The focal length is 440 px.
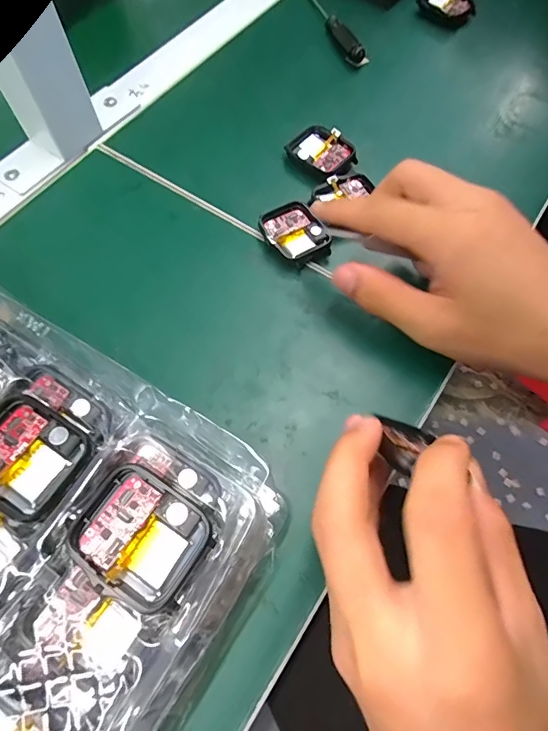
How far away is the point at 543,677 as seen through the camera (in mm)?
153

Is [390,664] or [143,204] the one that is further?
[143,204]

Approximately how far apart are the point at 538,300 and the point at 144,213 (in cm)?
24.4

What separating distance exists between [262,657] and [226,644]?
17 millimetres

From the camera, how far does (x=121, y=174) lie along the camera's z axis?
312mm

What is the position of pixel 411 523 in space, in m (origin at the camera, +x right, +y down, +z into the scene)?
(0.044, 0.051, 0.142)

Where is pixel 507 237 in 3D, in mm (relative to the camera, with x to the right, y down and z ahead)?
(111, -61, 207)

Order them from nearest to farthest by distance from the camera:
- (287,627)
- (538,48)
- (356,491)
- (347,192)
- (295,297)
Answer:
1. (356,491)
2. (287,627)
3. (295,297)
4. (347,192)
5. (538,48)

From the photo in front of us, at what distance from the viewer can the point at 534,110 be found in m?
0.346

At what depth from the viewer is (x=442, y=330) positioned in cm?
22.1

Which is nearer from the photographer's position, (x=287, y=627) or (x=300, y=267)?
(x=287, y=627)

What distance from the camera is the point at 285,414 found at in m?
0.240

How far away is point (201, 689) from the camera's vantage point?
0.627ft

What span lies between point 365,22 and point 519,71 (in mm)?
141

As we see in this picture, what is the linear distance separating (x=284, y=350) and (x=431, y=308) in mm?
84

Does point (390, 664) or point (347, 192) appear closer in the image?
point (390, 664)

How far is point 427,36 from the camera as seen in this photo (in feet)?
1.262

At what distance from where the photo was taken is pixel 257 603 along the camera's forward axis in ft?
0.672

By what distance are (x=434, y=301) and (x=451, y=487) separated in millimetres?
107

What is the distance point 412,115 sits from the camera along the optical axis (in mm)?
386

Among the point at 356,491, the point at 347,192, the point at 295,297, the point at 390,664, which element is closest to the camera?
the point at 390,664

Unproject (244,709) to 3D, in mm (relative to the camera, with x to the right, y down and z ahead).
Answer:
(-13, 148, 190)

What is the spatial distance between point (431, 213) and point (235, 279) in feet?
0.397
